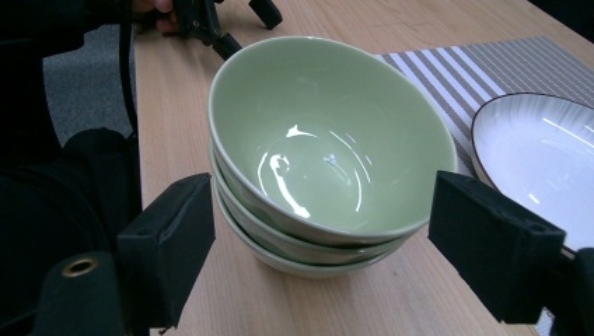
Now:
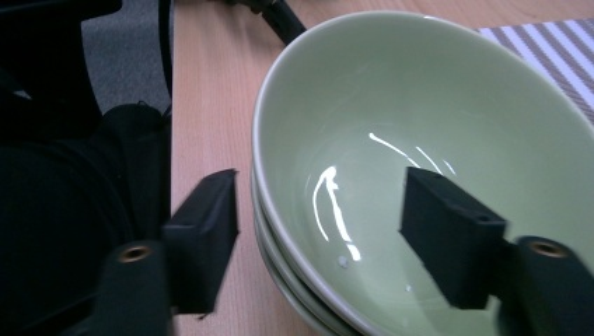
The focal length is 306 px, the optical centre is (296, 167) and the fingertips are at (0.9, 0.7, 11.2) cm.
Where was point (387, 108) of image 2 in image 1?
[311, 105]
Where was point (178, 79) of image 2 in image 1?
[142, 102]
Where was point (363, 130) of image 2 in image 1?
[293, 123]
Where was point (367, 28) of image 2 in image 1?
[288, 47]
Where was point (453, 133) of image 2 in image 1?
[359, 120]
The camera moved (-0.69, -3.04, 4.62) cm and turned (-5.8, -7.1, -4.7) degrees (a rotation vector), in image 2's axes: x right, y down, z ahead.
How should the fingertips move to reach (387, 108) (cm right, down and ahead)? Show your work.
In image 1: (311, 105)
Lens distortion: small
With the camera's turn undone = (311, 105) rotated by (5.8, 7.1, 4.7) degrees = (357, 74)
Shift in y = 74 - 108 = -34 px
Pixels from centre = 74 - 167 = -93 px
Depth = (focal length * move down - pixels from centre * move ahead) / shift = (306 * (-3.04) - (-93) * 4.62) / (-34) = (-930.24 - (-429.66)) / (-34) = -500.58 / (-34) = 14.7 cm
Right of the camera = (x - centre x) * depth / focal length = (387 - 296) * 14.7 / 306 = 4.4 cm
Down from the camera = (y - centre y) * depth / focal length = (108 - 167) * 14.7 / 306 = -2.8 cm
From the fingertips = (right, down, depth) - fingertips = (4.4, -2.8, 14.7) - (0.9, 0.7, 11.2) = (3.5, -3.5, 3.5) cm
Between the fingers? no
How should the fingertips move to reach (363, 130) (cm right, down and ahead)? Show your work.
In image 1: (293, 123)
Lens distortion: small
With the camera's turn undone = (293, 123) rotated by (5.8, 7.1, 4.7) degrees = (336, 92)
Shift in y = 92 - 130 = -38 px
Pixels from centre = 92 - 167 = -75 px
Depth = (focal length * move down - pixels from centre * move ahead) / shift = (306 * (-3.04) - (-75) * 4.62) / (-38) = (-930.24 - (-346.5)) / (-38) = -583.74 / (-38) = 15.4 cm
Right of the camera = (x - centre x) * depth / focal length = (363 - 296) * 15.4 / 306 = 3.4 cm
Down from the camera = (y - centre y) * depth / focal length = (130 - 167) * 15.4 / 306 = -1.9 cm
From the fingertips = (right, down, depth) - fingertips = (3.4, -1.9, 15.4) - (0.9, 0.7, 11.2) = (2.5, -2.6, 4.2) cm
Between the fingers? no
